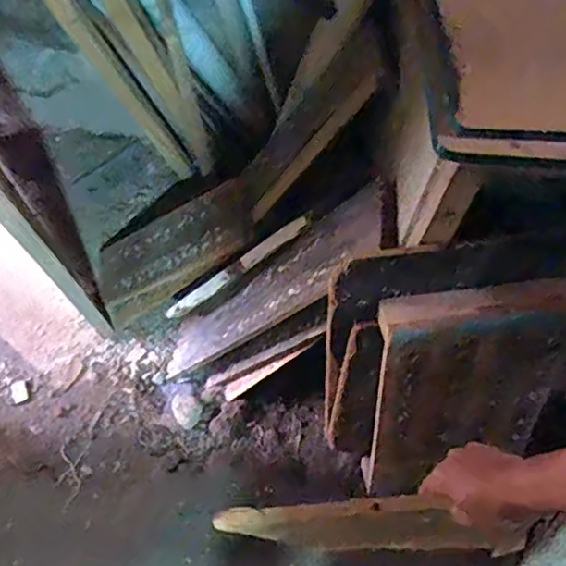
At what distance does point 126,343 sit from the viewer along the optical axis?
1517 millimetres

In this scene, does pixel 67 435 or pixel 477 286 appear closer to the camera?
pixel 477 286

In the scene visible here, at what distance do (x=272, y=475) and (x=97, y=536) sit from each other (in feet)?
1.30

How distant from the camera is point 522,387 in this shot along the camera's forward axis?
1.05m

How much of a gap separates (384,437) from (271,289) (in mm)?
367

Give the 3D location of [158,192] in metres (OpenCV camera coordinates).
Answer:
(-0.357, -0.259, 1.662)

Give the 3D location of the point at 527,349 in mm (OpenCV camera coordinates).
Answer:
(411, 111, 972)

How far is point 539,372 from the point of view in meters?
1.02

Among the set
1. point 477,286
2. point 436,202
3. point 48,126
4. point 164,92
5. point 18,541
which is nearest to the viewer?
point 436,202

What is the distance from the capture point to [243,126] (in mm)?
1586

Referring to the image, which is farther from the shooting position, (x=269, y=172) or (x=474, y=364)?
(x=269, y=172)

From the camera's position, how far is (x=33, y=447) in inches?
54.34

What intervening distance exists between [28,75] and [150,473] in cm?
113.1

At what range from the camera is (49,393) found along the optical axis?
1.46m

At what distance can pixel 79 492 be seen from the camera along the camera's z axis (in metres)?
1.32

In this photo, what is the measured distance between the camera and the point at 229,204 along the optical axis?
131.5cm

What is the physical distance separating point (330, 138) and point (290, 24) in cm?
47.6

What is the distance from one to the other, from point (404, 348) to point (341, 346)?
0.380 feet

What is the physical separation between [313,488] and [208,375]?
0.36m

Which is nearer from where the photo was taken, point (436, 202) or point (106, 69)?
point (436, 202)

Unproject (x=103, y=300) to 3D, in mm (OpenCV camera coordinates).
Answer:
(-479, 46, 1542)

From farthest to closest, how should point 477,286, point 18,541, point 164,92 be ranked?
point 164,92, point 18,541, point 477,286

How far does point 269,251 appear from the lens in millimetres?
1214
